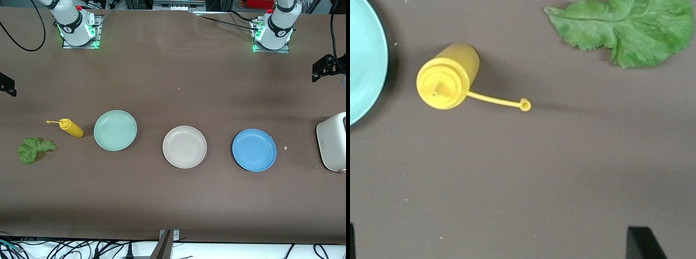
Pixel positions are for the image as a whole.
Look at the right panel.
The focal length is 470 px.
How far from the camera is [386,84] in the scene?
0.56 metres

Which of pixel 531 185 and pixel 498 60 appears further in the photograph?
pixel 531 185

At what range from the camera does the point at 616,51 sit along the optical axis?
532 millimetres

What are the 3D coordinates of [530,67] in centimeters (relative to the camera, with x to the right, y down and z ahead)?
(0.8, -7.5, 54.9)

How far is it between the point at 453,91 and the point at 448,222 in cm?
25.7

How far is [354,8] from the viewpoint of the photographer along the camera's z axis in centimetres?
52.3

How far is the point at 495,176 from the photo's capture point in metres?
0.59

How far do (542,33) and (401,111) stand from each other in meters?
0.20

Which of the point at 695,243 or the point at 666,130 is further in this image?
the point at 695,243

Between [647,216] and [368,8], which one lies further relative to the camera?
[647,216]

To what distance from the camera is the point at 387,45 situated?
0.54m

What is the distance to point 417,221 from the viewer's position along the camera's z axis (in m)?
0.61

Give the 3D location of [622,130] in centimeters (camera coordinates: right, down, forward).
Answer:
(12.1, 0.0, 57.1)

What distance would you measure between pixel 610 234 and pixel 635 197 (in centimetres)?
5.9

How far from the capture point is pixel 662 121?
1.858ft

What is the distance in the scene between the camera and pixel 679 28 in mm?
521

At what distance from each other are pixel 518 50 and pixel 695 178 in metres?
0.27
